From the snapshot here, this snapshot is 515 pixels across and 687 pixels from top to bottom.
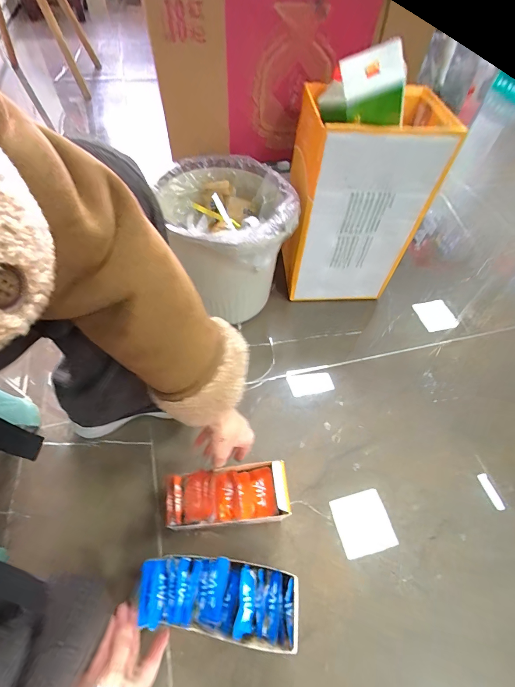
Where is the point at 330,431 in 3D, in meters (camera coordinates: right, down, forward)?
(0.146, 0.175, 0.632)

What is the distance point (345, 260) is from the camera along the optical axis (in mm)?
706

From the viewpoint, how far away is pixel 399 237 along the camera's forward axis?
638 millimetres

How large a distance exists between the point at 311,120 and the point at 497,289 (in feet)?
3.81

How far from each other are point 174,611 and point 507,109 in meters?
1.99

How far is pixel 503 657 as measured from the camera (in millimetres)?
447

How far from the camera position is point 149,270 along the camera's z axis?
0.26m

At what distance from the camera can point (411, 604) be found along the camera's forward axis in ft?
1.59

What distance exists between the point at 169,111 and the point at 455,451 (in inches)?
34.92

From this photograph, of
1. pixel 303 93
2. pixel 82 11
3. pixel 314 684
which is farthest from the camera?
pixel 82 11

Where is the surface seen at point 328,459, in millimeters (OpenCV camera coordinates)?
(135, 220, 603)

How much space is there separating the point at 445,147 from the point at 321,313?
388 millimetres

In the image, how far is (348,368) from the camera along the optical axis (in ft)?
2.32

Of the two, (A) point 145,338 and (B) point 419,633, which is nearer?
(A) point 145,338

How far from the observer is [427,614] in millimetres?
477

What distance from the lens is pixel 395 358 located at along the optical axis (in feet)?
2.38

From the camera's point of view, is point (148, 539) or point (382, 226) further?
point (382, 226)

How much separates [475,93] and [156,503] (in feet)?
3.40

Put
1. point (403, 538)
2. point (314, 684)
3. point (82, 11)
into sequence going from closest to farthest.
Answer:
1. point (314, 684)
2. point (403, 538)
3. point (82, 11)

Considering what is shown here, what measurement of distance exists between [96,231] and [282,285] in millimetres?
596

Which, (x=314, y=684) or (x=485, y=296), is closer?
(x=314, y=684)

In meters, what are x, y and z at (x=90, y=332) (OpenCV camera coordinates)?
(-0.158, -0.010, 0.300)

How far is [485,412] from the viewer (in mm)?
675
